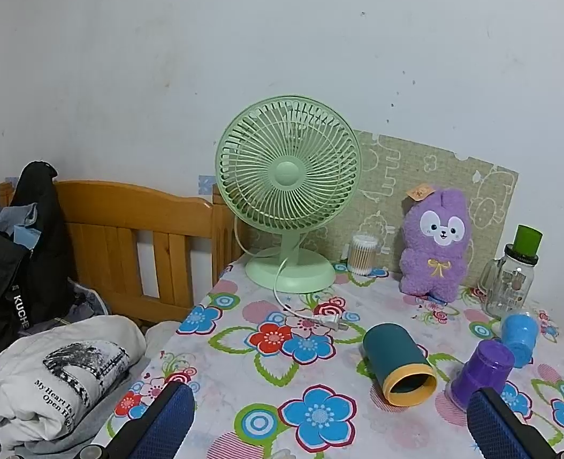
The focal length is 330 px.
1. Tell me how far into the scene the teal cup @ <397, 363> sits, measured from the camera. Use m.
0.323m.
2. Tell me which of the blue cup @ <519, 337> and the floral tablecloth @ <357, 451> sits nearer to the lens.
The floral tablecloth.
3. Determine whether the upside-down purple cup @ <480, 373> is positioned farther from the camera than the spot at <173, 279>.
no
4. depth of the spot at <517, 101>
Use m.
I'd say 0.525m.
5. Tell me the distance from the camera to the spot at <319, 182>. Use m.
0.473m from the camera.
6. What's the distance to the spot at <484, 395> from the camera position (m)?
That's 0.081m.
7. Calculate the distance from the blue cup @ <519, 337> to the spot at <188, 38>. Use m.
My estimate is 0.870m.
